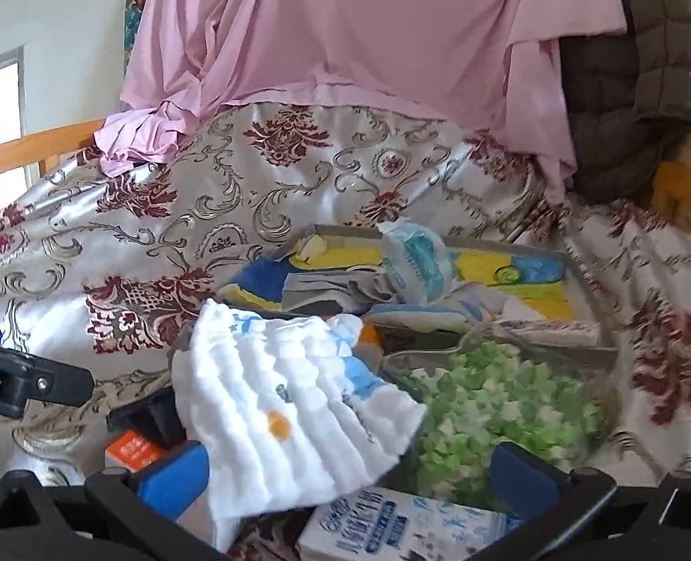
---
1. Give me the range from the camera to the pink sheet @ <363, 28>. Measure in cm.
Around 97.6cm
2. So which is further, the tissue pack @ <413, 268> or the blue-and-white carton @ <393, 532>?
The tissue pack
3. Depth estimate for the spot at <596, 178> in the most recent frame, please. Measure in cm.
Around 70.5cm
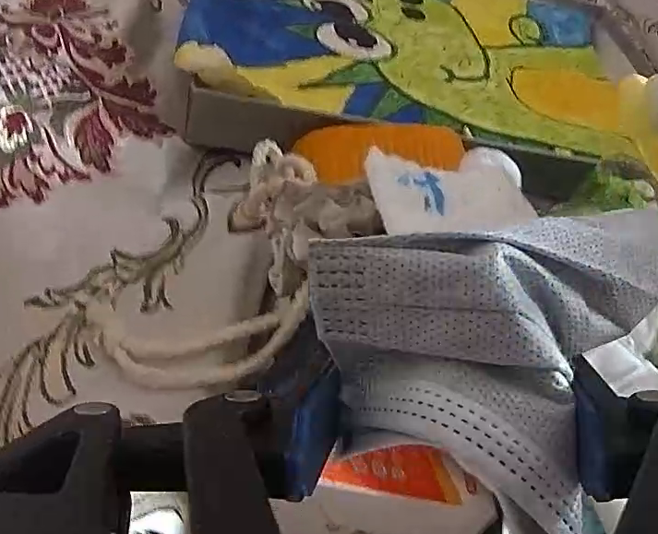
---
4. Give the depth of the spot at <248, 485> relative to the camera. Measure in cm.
Around 8.1cm
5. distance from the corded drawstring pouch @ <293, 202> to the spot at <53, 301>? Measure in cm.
Around 10.0cm
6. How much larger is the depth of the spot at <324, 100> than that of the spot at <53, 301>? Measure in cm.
Around 16.7cm
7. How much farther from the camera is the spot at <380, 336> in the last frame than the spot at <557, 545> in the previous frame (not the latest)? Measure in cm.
7.6cm
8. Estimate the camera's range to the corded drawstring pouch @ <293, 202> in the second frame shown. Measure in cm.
Around 24.8cm
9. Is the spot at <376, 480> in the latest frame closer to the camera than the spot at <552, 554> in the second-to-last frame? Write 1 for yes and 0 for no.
0
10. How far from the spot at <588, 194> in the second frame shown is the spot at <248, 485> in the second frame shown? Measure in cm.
Around 31.6cm
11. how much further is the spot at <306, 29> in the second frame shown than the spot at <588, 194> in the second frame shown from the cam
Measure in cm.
Around 11.4cm
